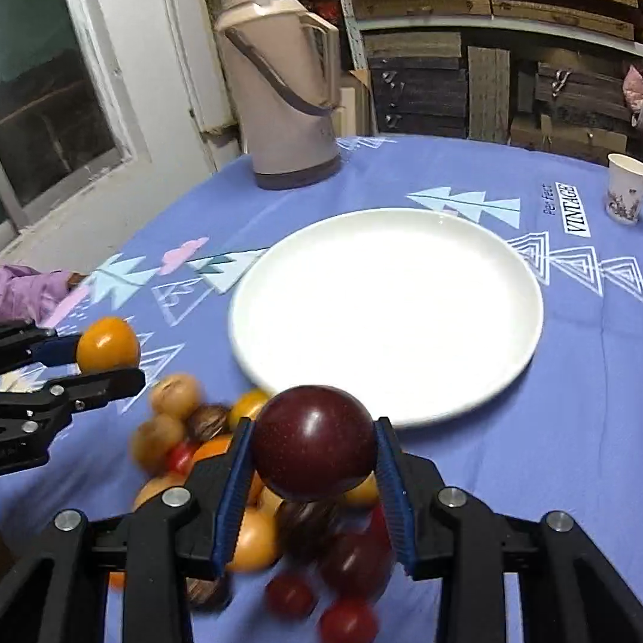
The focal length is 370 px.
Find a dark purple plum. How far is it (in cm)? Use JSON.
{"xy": [313, 442], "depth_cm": 10.0}
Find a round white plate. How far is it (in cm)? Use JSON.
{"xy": [509, 326], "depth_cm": 26.0}
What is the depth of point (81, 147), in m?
1.13
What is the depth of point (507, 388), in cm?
23.8
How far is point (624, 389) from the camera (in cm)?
20.6
